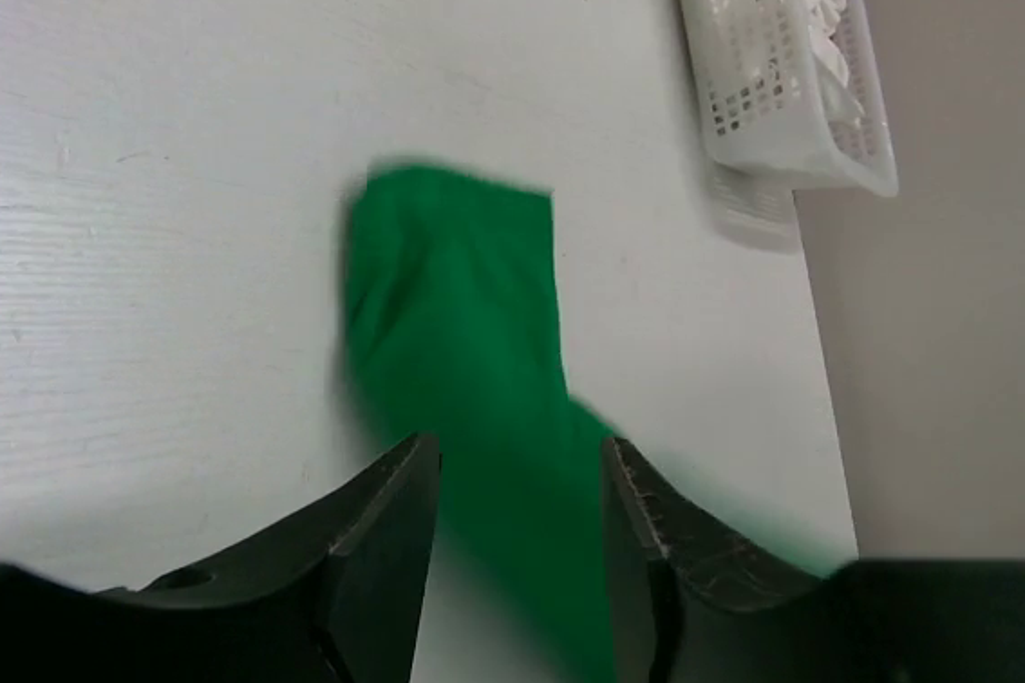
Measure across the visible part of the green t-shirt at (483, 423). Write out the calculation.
Actual span ≈ 21.7 cm
Edge pixels: (417, 164), (535, 622)
Apparent span = √((535 − 417)² + (622 − 164)²) = 473 px
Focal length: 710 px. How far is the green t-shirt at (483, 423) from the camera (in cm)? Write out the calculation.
Depth = focal length × actual span / apparent span = 710 × 21.7 / 473 = 32.6 cm
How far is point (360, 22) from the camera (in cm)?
30.5
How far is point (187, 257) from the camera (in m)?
0.228
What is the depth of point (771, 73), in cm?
53.5
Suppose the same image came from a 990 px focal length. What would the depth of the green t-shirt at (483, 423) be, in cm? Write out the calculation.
Depth = focal length × actual span / apparent span = 990 × 21.7 / 473 = 45.4 cm
